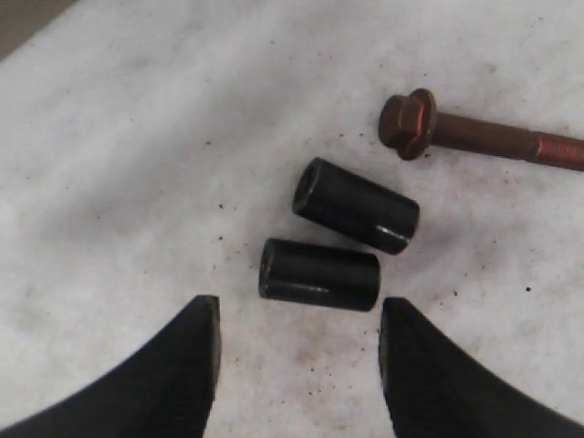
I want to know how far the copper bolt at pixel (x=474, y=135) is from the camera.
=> Maybe 13.0 cm.
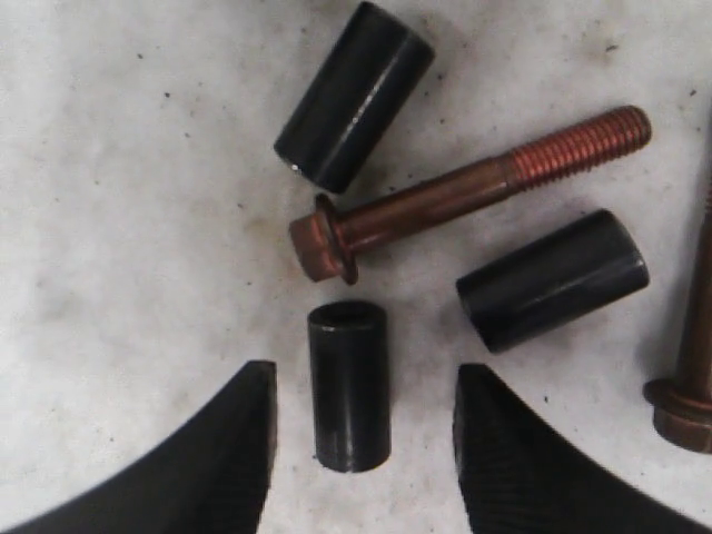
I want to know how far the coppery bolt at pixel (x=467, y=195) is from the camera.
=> Maybe 11.1 cm.
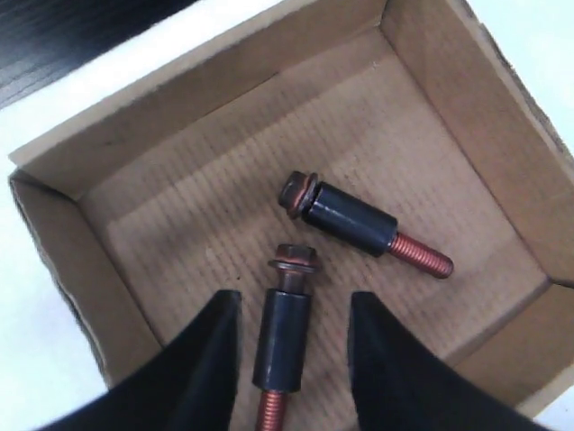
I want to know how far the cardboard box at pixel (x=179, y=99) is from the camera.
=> Maybe 15.6 cm.
